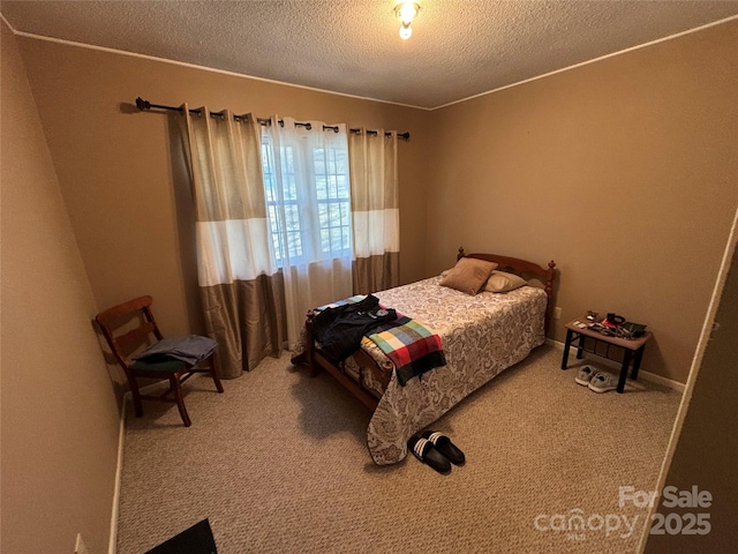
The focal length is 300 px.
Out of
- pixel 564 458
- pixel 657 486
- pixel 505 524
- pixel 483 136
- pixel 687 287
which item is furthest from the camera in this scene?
pixel 483 136

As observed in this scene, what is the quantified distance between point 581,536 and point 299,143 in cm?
318

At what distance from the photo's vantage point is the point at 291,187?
2754 millimetres

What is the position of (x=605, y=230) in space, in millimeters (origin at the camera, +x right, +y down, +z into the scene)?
(1923, -379, 2439)

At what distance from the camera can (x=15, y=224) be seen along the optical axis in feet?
3.92

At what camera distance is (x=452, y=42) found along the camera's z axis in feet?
6.47

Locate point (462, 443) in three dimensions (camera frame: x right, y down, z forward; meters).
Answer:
(0.59, 1.05, 1.89)

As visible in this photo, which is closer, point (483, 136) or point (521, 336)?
point (521, 336)

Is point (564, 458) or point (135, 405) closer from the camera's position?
point (564, 458)

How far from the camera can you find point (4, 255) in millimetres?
1042

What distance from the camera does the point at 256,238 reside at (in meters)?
2.63

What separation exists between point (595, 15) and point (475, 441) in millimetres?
2600

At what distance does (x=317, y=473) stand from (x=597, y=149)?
10.1 feet

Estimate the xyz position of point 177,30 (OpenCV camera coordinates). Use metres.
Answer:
(-1.13, -1.44, 1.76)

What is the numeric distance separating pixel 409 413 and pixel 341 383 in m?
0.61

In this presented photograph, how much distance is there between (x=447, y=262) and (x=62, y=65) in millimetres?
3633

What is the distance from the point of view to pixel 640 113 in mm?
2156

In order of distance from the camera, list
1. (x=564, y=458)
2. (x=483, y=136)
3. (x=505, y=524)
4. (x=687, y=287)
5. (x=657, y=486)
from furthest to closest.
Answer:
(x=483, y=136) → (x=687, y=287) → (x=564, y=458) → (x=505, y=524) → (x=657, y=486)

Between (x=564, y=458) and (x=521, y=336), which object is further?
(x=521, y=336)

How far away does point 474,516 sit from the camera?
4.83 ft

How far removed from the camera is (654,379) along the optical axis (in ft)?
7.82

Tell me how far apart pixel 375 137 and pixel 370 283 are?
1573 mm

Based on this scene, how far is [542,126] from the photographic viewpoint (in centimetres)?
268
